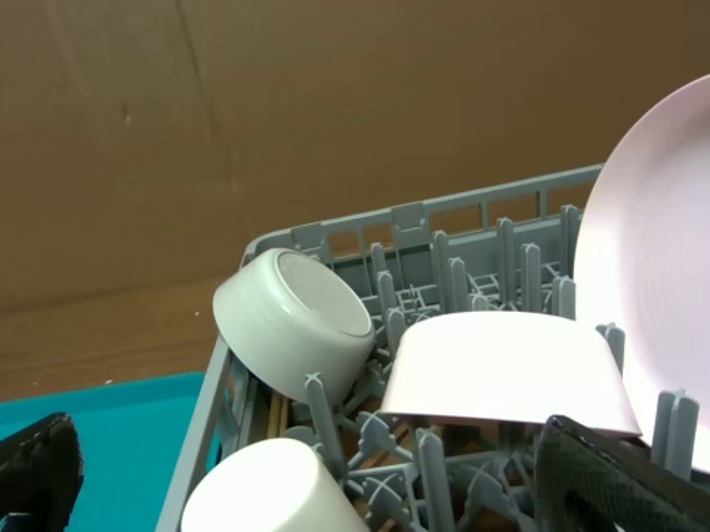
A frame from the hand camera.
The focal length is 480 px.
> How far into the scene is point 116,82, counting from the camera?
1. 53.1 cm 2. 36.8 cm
1
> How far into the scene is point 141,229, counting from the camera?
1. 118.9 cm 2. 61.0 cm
2
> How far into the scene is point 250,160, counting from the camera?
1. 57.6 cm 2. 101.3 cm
1
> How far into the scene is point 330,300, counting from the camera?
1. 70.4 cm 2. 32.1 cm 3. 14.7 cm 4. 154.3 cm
2
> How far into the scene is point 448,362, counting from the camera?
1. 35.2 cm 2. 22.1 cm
2
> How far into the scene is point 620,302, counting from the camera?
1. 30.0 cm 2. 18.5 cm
1
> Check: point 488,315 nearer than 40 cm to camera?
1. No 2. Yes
2
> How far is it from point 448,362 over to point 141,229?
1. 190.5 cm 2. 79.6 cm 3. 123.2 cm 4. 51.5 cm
4
